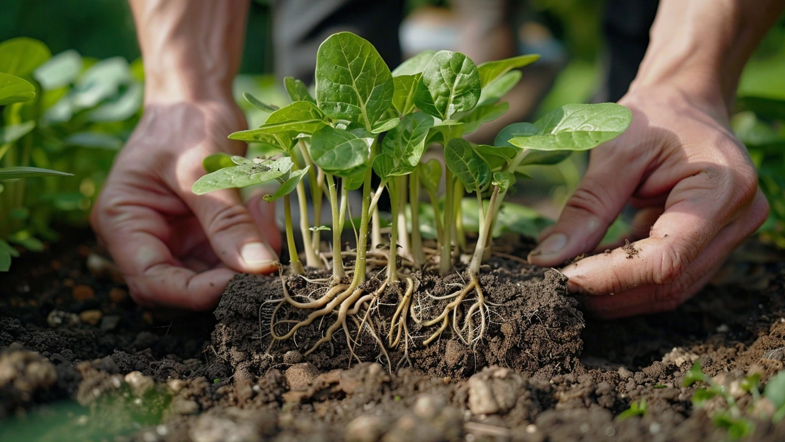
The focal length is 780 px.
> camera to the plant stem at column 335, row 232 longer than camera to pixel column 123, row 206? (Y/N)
N
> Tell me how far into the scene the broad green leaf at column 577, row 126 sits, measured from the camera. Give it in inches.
14.4
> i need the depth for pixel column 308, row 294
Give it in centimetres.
40.2
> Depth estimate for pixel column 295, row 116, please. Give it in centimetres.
36.9
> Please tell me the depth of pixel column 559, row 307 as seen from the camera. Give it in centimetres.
39.2
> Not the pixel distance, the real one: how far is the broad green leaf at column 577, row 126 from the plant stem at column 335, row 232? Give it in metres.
0.127
